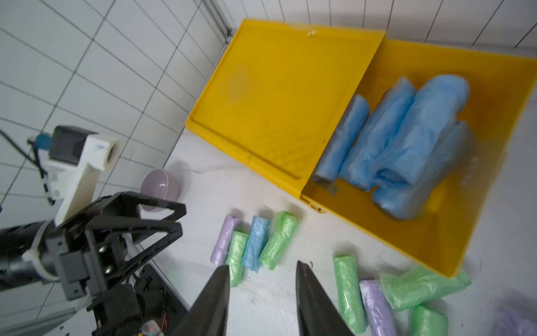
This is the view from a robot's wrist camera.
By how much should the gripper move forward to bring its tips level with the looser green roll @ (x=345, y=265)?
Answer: 157 millimetres.
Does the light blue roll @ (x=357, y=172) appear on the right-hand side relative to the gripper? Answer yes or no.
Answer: Yes.
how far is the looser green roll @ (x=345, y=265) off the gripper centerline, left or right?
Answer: 141 millimetres right.
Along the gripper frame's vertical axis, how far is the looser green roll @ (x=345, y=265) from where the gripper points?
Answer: 194 millimetres down.
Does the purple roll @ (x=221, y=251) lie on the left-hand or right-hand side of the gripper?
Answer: Left.
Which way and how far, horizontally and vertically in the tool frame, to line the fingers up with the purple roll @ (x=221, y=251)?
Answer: 94 millimetres left, 256 millimetres down.
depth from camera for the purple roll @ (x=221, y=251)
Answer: 422 millimetres.
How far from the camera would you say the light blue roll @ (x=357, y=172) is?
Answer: 199 millimetres.
